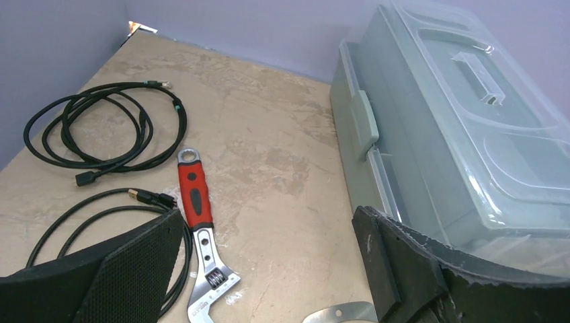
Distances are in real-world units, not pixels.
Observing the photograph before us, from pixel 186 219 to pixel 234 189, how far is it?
0.264 ft

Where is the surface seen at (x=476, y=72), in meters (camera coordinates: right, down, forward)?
(0.227, -0.111, 0.348)

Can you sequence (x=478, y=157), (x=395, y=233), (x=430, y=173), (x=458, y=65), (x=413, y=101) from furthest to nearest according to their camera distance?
(x=458, y=65) > (x=413, y=101) > (x=430, y=173) > (x=478, y=157) > (x=395, y=233)

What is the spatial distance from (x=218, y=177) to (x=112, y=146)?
0.523 ft

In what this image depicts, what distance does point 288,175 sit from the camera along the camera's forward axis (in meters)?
0.46

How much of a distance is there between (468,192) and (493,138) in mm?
72

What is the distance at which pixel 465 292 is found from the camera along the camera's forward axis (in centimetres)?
6.1

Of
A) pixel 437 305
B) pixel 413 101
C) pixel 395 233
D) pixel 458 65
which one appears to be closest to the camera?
pixel 437 305

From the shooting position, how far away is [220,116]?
504 mm

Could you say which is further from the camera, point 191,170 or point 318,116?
point 318,116

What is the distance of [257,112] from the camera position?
531 mm

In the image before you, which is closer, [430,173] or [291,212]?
[430,173]

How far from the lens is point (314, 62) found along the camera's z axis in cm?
63.0

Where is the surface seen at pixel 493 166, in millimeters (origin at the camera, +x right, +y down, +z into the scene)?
(177, 2, 248)

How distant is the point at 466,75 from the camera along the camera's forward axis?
1.127 ft

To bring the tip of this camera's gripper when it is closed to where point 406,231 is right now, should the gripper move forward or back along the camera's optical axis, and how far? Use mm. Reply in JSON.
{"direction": "back", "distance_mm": 33}

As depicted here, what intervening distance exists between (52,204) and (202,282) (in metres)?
0.21

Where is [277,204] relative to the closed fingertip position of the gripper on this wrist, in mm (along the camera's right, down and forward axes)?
(-10, 36, 276)

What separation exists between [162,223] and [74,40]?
51.7 centimetres

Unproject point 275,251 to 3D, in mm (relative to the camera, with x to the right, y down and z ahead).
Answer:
(-18, 116, 383)

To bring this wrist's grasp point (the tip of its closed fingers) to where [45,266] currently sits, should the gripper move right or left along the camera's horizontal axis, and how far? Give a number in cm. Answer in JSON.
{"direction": "left", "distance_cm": 5.5}

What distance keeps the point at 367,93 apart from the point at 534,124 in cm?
20.9

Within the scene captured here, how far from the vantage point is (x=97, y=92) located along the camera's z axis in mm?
454

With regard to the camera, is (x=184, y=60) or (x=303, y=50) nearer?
(x=184, y=60)

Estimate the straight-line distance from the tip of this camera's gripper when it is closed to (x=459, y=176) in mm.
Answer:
192

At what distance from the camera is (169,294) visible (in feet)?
1.05

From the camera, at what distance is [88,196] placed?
36.9 centimetres
